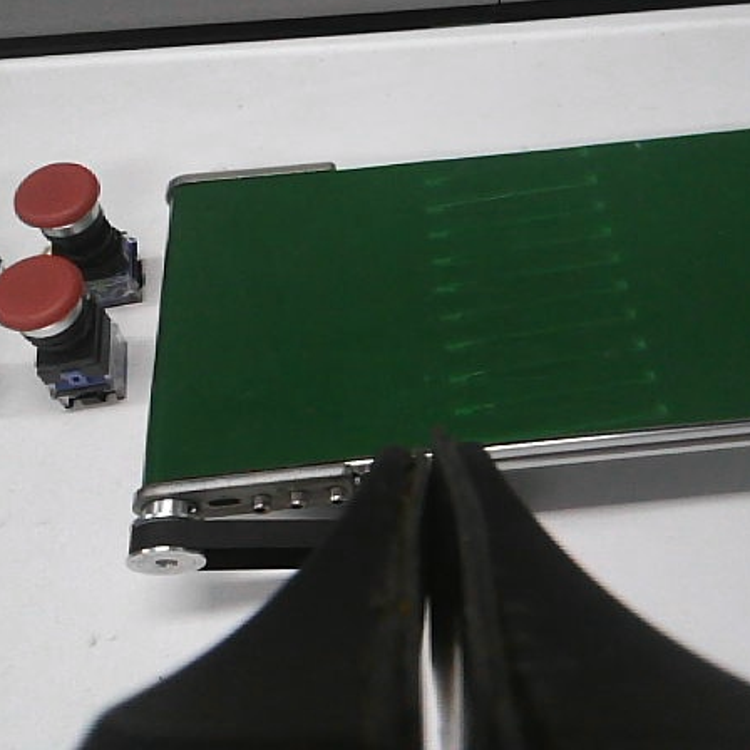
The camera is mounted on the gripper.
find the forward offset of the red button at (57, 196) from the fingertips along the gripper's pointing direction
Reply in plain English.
The fingertips would come level with the red button at (57, 196) after a forward move of 27.7 centimeters.
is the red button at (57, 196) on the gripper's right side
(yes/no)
No.
